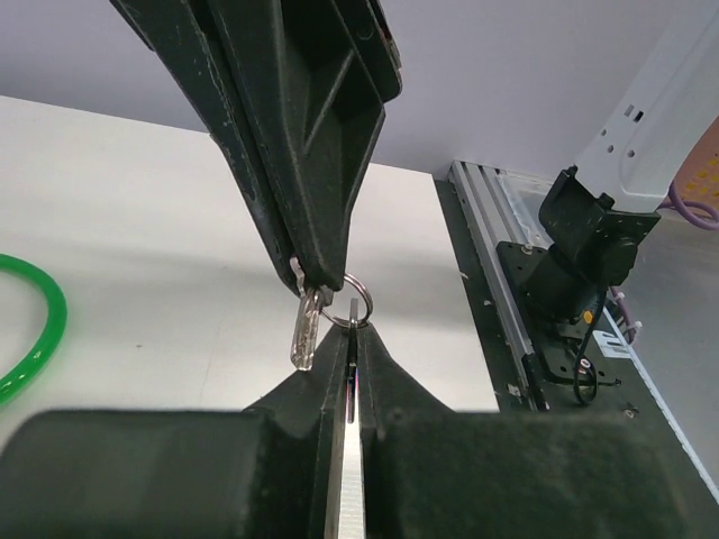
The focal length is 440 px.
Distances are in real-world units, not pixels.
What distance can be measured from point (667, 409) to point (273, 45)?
1.508 ft

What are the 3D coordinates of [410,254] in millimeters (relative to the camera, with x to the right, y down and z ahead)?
(55, -24, 498)

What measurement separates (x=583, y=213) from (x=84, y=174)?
513 mm

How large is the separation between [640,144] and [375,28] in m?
0.278

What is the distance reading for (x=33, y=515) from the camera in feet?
0.097

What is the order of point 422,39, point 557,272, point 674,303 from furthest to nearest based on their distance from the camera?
1. point 422,39
2. point 674,303
3. point 557,272

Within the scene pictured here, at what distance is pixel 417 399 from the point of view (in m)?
0.082

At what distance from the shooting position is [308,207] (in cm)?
10.8

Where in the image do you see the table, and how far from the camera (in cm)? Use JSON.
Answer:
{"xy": [135, 202], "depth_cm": 46.2}

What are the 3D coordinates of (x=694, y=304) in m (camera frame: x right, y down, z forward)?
(0.424, 0.038, 0.550)

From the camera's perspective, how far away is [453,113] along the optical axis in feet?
2.160

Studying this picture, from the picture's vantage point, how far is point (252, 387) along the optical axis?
1.089ft

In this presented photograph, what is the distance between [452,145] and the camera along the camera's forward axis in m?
0.692

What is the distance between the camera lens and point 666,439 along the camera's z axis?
0.373 m

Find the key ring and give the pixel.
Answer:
(366, 299)

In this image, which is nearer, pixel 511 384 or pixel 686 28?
pixel 686 28

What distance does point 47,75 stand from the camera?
1.965ft

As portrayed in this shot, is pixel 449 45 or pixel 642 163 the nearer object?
pixel 642 163

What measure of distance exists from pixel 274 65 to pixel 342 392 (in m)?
0.078
